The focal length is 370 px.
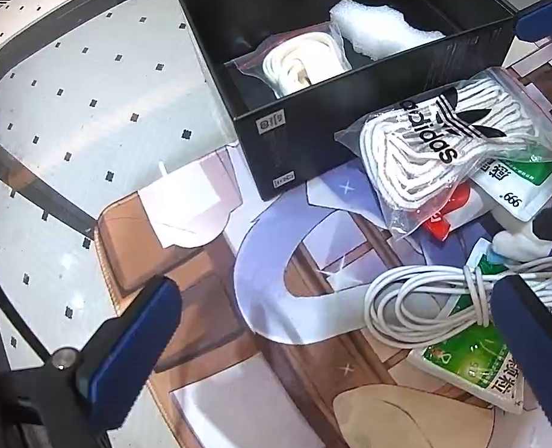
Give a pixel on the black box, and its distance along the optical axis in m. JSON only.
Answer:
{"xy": [376, 84], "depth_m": 0.159}

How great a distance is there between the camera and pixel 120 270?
209mm

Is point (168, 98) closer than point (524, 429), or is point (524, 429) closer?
point (524, 429)

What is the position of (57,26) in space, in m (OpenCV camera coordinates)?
(-0.266, -0.210, 0.329)

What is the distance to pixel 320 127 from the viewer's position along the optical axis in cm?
17.1

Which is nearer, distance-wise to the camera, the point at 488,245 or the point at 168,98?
the point at 488,245

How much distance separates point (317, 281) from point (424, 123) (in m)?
0.098

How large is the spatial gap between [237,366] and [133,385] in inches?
4.11

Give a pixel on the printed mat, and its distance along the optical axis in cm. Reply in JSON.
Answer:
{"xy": [244, 349], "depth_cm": 18.8}

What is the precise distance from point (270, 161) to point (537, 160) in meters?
0.137

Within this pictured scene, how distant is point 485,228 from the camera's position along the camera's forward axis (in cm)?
19.3

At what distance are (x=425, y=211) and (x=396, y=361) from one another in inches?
3.24

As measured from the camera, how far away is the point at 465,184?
0.168 meters

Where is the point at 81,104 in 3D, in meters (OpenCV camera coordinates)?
(-0.183, -0.100, 0.294)

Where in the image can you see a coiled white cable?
(451, 300)

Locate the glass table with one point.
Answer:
(57, 108)

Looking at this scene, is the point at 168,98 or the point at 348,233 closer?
the point at 348,233

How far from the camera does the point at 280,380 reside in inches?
7.12

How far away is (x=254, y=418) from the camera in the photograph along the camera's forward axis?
6.91 inches

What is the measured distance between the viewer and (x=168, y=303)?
11.0cm

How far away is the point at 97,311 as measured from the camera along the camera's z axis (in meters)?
0.221
